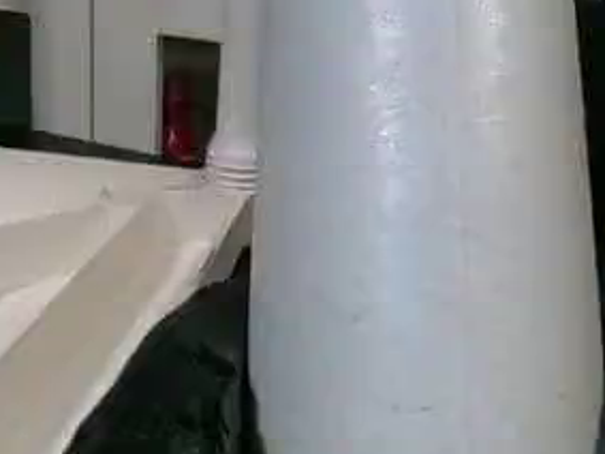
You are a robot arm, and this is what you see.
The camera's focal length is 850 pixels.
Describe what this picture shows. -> A large, smooth, whitish cylinder fills much of the view, with a cream ridged surface, a thinner white post and a red object in a dark opening behind it.
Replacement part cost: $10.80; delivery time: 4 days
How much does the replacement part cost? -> The replacement part costs $10.80.
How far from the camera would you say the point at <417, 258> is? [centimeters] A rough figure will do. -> 8 cm
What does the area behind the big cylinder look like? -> It looks like an indoor space with pale panels and a few dark openings.
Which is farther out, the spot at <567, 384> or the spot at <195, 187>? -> the spot at <195, 187>
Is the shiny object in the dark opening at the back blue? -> No, it's red.
